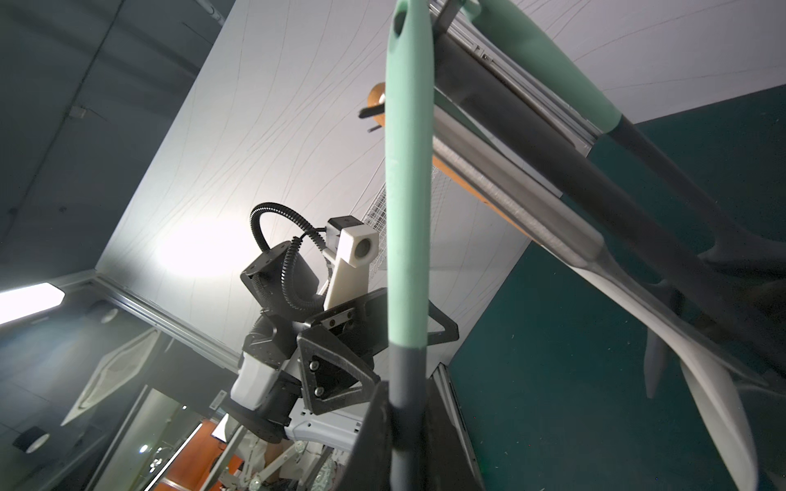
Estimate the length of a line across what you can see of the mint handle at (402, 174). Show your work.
True size ≈ 1.1 cm
Edge pixels: (385, 174), (430, 174)
Apparent size = 430 - 385 = 45 px
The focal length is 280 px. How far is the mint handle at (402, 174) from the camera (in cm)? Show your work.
Depth = focal length · true size / apparent size = 280 · 1.1 / 45 = 6.8 cm
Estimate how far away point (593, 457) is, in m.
0.341
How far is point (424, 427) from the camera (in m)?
0.074
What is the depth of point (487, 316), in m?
0.713
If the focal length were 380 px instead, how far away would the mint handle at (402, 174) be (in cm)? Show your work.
Depth = focal length · true size / apparent size = 380 · 1.1 / 45 = 9.3 cm
